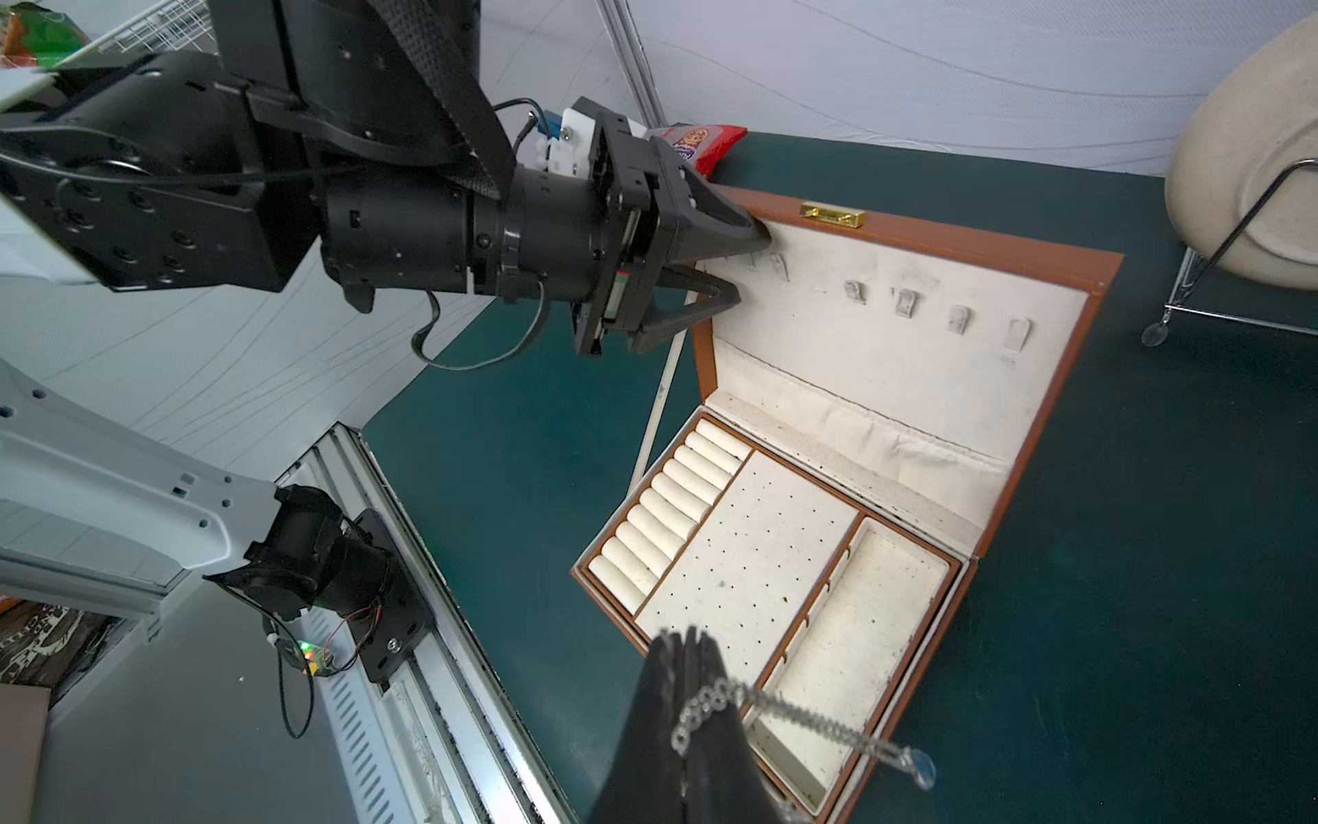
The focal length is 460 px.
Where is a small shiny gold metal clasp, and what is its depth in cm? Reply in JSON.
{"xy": [821, 213], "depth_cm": 24.6}
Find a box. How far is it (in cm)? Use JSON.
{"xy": [803, 530], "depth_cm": 32.5}
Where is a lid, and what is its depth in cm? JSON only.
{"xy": [894, 350], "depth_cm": 26.9}
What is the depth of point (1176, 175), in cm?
34.8
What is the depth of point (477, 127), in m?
0.17
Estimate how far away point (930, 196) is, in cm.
56.1
